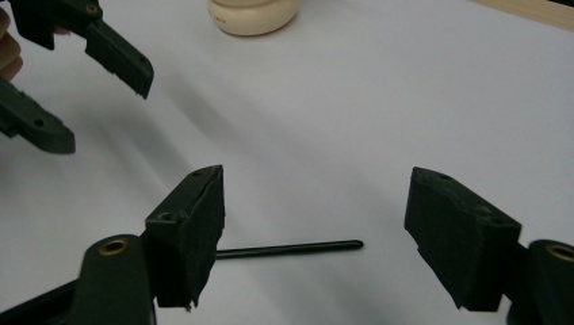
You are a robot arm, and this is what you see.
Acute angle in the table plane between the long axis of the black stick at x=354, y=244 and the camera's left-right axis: 2 deg
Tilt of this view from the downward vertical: 36 deg
